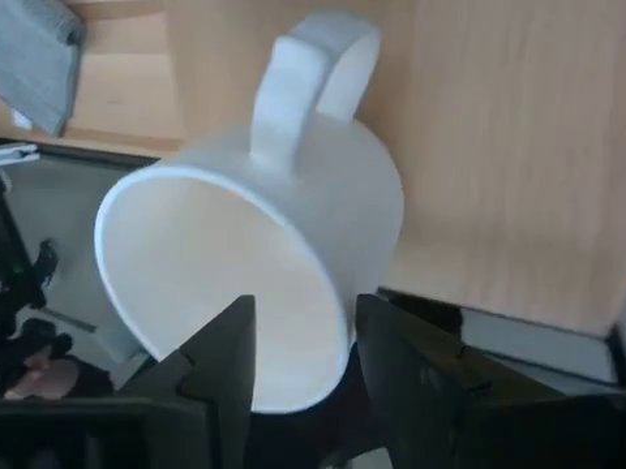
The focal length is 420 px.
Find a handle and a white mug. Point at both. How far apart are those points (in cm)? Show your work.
Handle: pixel (317, 77), depth ~ 11.0 cm
White mug: pixel (198, 242), depth ~ 17.1 cm
Offset across the image ~ 6.0 cm
Depth offset = 17.1 - 11.0 = 6.1 cm
Total distance = sqrt(offset across the image**2 + depth offset**2) = sqrt(6.0**2 + 6.1**2) = 8.6 cm
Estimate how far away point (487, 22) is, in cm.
14.3
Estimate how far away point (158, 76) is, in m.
0.392
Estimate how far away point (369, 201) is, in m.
0.150
